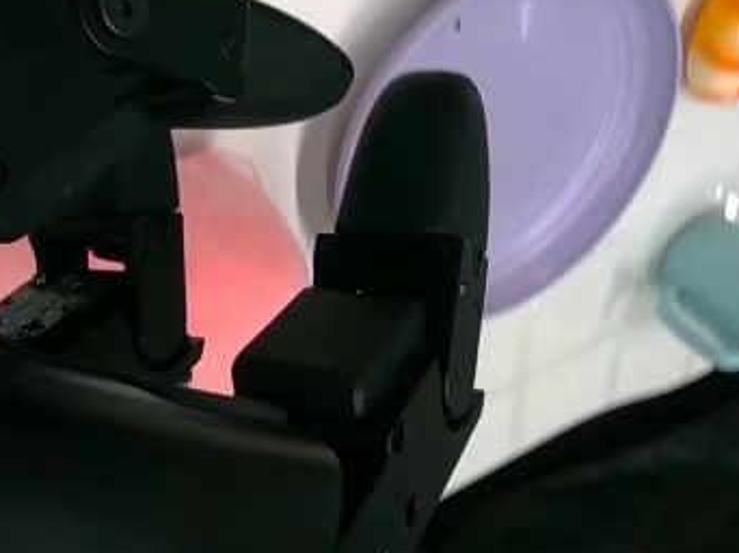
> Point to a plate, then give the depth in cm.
<575, 100>, 41.8 centimetres
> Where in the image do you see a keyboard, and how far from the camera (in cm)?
I don't see any keyboard in this image.
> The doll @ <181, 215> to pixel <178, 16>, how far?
This photo doesn't show any doll.
